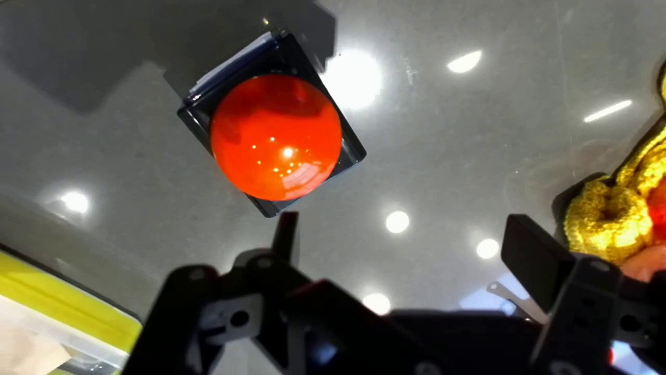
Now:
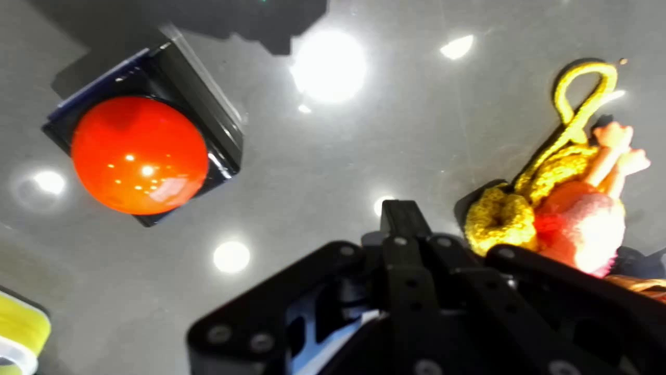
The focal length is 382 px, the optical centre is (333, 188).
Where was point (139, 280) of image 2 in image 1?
hidden
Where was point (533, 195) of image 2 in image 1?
[640, 186]
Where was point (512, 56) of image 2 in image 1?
[618, 43]
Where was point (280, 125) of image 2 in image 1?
[387, 120]
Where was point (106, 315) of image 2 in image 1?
hidden
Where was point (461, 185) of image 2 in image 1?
[562, 178]
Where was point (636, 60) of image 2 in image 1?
out of view
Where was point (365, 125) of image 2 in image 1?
[471, 118]
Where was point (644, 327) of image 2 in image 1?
on the gripper
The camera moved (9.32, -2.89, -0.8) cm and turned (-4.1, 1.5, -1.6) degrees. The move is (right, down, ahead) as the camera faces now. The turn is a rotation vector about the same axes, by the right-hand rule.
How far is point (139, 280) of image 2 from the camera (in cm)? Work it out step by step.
In image 1: hidden, so can't triangulate
Depth by eye ≈ 42.1 cm
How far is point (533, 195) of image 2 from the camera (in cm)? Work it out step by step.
In image 1: (640, 186)
Lens distortion: small
Without the rotation = (640, 186) rotated by (4.1, -1.5, 1.6) degrees = (625, 167)
Disparity in x = 625 - 533 = 92 px
Pixels from centre = 625 - 333 = 292 px
Depth = (focal length × move right - pixels from centre × move ahead) / disparity = (382 × 9.32 - 292 × (-0.8)) / 92 = (3560.24 - (-233.6)) / 92 = 3793.84 / 92 = 41.2 cm
